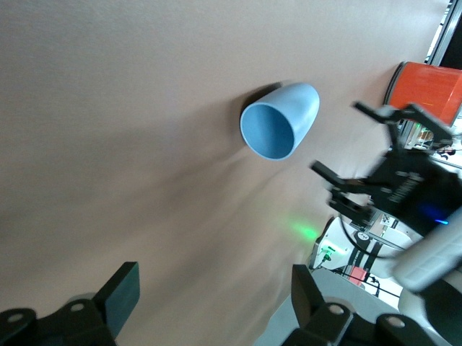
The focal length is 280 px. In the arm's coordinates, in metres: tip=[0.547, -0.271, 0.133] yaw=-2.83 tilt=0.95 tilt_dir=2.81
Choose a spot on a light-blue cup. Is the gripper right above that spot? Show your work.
Light-blue cup: at (276, 122)
Going straight down, the gripper lands at: (98, 189)
Offset right in the image ≈ 0.233 m
Offset up in the image ≈ -0.009 m (measured in the arm's xy plane; from this camera angle, the point appears above the landing spot)
Image right, in the arm's axes = (cos(yaw), sin(yaw)) = (cos(-2.83), sin(-2.83)) = (-0.952, -0.307)
Image up, in the arm's axes = (-sin(yaw), cos(yaw)) = (0.307, -0.952)
Move = offset right * image right + offset up * image up = 0.233 * (-0.952, -0.307) + (-0.009) * (0.307, -0.952) = (-0.225, -0.063) m
Goal = tip + move = (0.547, -0.271) + (-0.225, -0.063) = (0.322, -0.334) m
Distance to move = sqrt((-0.225)^2 + (-0.063)^2) = 0.234 m
Lined up (within 0.02 m)? 0.234 >= 0.02, so no
